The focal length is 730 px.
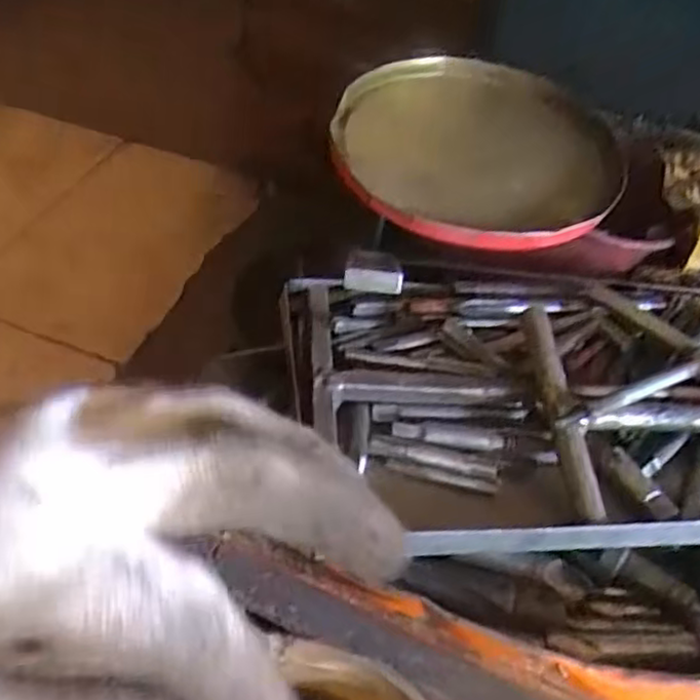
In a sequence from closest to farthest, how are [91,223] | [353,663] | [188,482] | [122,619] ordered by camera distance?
1. [122,619]
2. [188,482]
3. [353,663]
4. [91,223]

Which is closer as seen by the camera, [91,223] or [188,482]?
[188,482]

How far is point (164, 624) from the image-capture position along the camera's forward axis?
0.162 metres

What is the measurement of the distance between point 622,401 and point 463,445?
0.072 meters

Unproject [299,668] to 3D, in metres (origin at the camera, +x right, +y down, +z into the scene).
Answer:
(-0.017, 0.104, 0.239)

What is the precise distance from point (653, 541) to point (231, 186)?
80.1 cm

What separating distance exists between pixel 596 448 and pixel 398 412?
9.4 centimetres

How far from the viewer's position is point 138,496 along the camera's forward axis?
0.178 meters

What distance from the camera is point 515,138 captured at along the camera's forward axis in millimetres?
468

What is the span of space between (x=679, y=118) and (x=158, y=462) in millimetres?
452

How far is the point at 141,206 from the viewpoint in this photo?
0.967 m

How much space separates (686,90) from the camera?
0.488m

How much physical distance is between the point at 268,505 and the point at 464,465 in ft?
0.489

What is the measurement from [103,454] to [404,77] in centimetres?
39.7

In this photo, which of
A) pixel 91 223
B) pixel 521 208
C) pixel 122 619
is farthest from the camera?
pixel 91 223

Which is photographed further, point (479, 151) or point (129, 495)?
point (479, 151)

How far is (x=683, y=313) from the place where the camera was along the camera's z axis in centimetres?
40.7

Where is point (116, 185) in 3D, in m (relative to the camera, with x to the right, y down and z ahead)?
(-0.311, -0.220, 0.975)

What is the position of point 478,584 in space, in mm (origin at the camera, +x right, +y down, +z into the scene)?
(54, 98, 305)

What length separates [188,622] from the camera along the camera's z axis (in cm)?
16.4

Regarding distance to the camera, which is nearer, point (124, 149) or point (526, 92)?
point (526, 92)

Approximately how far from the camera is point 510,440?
1.075 feet

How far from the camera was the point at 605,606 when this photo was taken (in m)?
0.319
